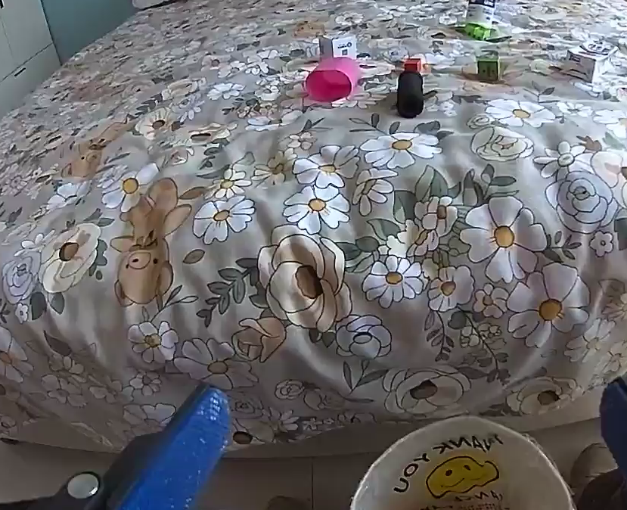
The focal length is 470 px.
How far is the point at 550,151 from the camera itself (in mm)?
408

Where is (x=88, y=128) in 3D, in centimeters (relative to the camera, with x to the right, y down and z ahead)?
(-43.5, -23.0, 77.7)

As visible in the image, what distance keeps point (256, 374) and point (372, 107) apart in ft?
1.149

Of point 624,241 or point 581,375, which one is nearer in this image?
point 624,241

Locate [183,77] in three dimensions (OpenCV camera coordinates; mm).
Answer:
(-264, -334, 828)

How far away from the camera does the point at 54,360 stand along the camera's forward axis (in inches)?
17.69

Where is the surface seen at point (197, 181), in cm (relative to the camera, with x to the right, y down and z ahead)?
(-13.2, -8.1, 50.4)

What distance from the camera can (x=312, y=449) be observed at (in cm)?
77.6

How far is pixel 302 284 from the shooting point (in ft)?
1.336

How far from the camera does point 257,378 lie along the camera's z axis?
0.439m

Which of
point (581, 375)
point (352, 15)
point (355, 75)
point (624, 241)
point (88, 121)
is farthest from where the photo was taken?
point (352, 15)

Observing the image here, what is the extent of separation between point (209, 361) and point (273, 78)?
46.3 cm

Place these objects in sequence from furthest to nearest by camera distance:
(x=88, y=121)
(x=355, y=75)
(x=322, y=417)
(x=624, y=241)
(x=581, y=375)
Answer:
1. (x=88, y=121)
2. (x=355, y=75)
3. (x=322, y=417)
4. (x=581, y=375)
5. (x=624, y=241)

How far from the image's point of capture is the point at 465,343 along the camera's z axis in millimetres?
391

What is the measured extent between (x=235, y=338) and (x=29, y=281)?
0.258 meters

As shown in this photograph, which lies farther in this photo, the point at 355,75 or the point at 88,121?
the point at 88,121

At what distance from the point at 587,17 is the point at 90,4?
2612 millimetres

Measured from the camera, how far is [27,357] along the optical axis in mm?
452

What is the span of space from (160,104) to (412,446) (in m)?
0.654

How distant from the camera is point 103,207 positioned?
0.523m

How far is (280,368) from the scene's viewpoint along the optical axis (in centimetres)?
42.9

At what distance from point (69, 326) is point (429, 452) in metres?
0.446

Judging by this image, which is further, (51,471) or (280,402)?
(51,471)
